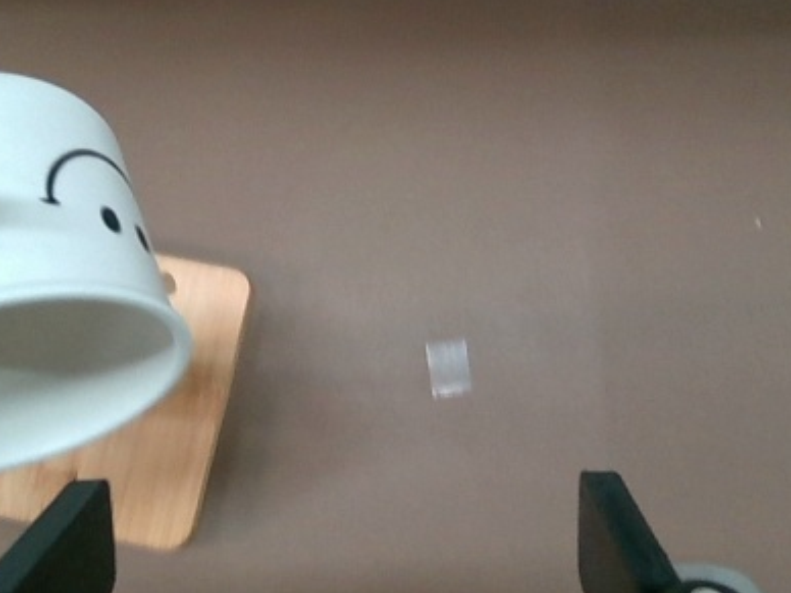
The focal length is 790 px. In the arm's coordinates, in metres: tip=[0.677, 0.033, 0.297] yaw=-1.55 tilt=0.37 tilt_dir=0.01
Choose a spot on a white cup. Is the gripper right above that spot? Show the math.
White cup: at (15, 333)
Going straight down, the gripper lands at: (383, 449)
Gap right in the picture ≈ -0.113 m
Gap up in the picture ≈ 0.044 m
Picture right, in the arm's axes = (cos(yaw), sin(yaw)) = (cos(-1.55), sin(-1.55)) = (0.021, -1.000)
Picture up, in the arm's axes = (-sin(yaw), cos(yaw)) = (1.000, 0.021)
Move = gap right × picture right + gap up × picture up = -0.113 × (0.021, -1.000) + 0.044 × (1.000, 0.021) = (0.042, 0.114) m
Target = tip + move = (0.677, 0.033) + (0.042, 0.114) = (0.719, 0.147) m
Distance to move = √(0.042² + 0.114²) = 0.121 m
Lined up (within 0.02 m)? 0.121 ≥ 0.02, so no
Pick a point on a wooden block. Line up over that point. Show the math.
Wooden block: at (155, 461)
Going straight down, the gripper lands at: (383, 449)
Gap right in the picture ≈ -0.128 m
Gap up in the picture ≈ -0.004 m
Picture right, in the arm's axes = (cos(yaw), sin(yaw)) = (cos(-1.55), sin(-1.55)) = (0.021, -1.000)
Picture up, in the arm's axes = (-sin(yaw), cos(yaw)) = (1.000, 0.021)
Move = gap right × picture right + gap up × picture up = -0.128 × (0.021, -1.000) + (-0.004) × (1.000, 0.021) = (-0.007, 0.128) m
Target = tip + move = (0.677, 0.033) + (-0.007, 0.128) = (0.670, 0.161) m
Distance to move = √((-0.007)² + 0.128²) = 0.128 m
Lined up before moving (within 0.02 m)? 0.128 ≥ 0.02, so no
